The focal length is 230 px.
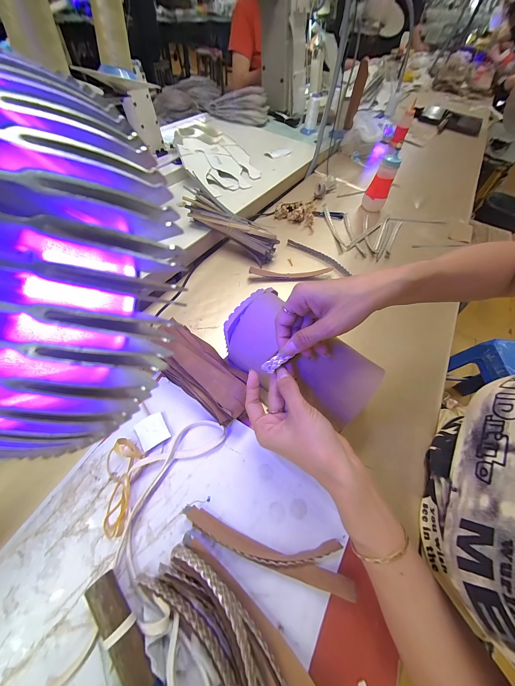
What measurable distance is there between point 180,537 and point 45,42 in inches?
23.31

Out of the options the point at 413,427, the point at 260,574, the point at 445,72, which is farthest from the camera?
the point at 445,72

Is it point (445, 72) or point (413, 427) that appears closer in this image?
point (413, 427)

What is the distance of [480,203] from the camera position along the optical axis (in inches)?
64.29

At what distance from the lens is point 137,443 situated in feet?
1.024

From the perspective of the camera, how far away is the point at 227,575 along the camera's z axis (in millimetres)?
249

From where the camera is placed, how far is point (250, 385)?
0.271m

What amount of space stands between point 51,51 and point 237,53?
1268 mm

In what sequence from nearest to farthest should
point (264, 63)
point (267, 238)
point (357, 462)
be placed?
point (357, 462)
point (267, 238)
point (264, 63)

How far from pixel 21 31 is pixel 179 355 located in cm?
40.2

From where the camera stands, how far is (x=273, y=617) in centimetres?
23.9

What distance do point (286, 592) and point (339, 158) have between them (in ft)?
3.918

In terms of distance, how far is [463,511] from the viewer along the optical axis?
0.618 ft

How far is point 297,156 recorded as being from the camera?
2.691 feet

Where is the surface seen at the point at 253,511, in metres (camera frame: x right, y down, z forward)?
(-0.005, 0.205, 0.285)

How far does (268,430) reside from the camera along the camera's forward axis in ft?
0.790

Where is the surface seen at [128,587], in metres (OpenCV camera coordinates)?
(-0.133, 0.254, 0.243)

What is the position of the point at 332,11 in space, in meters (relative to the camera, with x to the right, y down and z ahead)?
(0.304, -1.339, 0.946)

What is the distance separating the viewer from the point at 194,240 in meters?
0.511

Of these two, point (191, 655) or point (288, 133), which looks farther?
point (288, 133)

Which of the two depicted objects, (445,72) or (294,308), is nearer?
(294,308)

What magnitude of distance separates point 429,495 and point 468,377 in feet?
3.667

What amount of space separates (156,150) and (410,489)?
3.140ft
